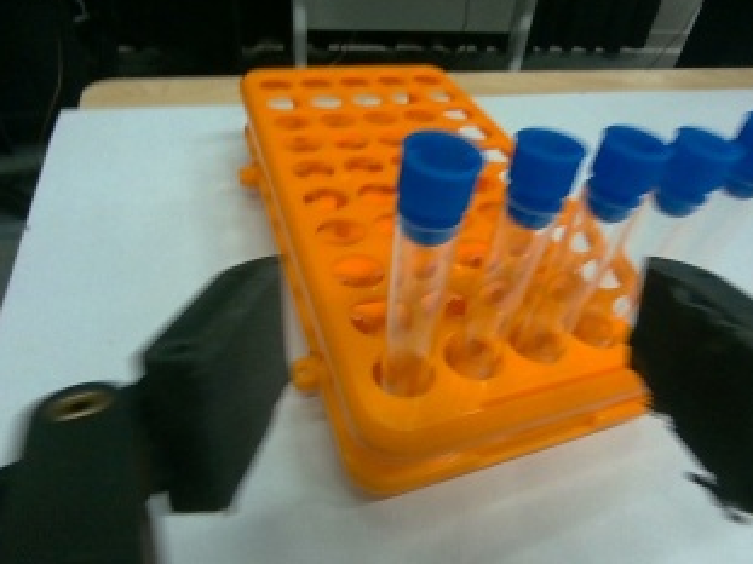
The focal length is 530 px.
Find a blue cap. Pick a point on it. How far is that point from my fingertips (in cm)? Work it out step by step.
Where the fingertips would meet: at (456, 309), depth ≈ 11.4 cm
Blue cap: at (548, 156), depth ≈ 10.4 cm
Forward = object depth - fingertip depth = 10.4 - 11.4 = -1.0 cm
Right of the fingertips ≈ 1.8 cm
Down from the fingertips ≈ -3.1 cm
Total distance = √(forward² + right² + down²) = √((-1.0)² + 1.8² + (-3.1)²) = 3.7 cm
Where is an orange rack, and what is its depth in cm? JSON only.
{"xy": [330, 114], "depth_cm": 27.0}
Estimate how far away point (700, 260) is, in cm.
16.4
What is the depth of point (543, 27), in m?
2.320
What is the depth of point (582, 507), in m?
0.180
